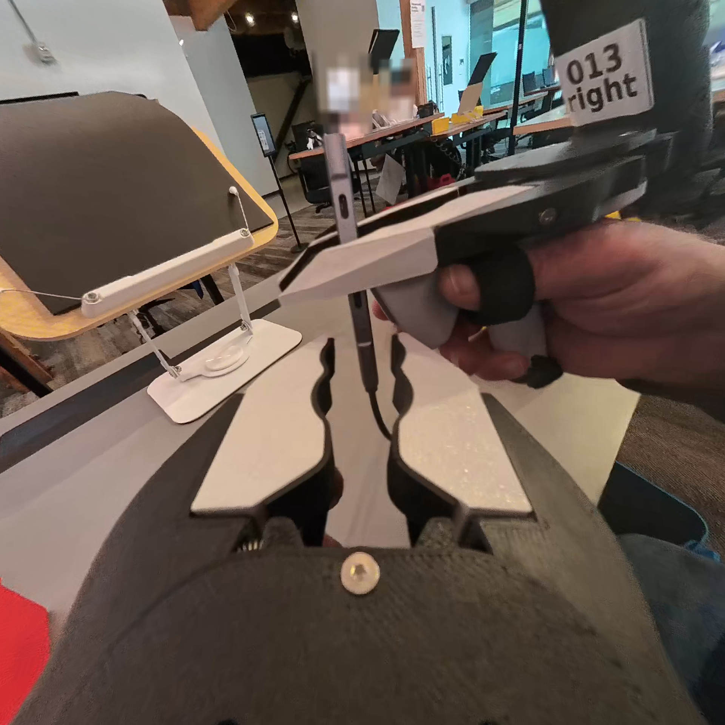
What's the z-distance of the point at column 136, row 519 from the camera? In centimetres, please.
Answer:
roughly 6.0 cm
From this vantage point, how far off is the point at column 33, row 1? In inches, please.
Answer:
roughly 108.8 in
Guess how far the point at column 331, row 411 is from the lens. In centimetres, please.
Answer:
roughly 36.3 cm
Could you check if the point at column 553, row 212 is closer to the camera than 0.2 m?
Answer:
yes
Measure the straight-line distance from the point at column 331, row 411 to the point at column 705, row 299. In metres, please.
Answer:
roughly 0.310 m
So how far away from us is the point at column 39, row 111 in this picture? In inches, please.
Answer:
roughly 16.4 in
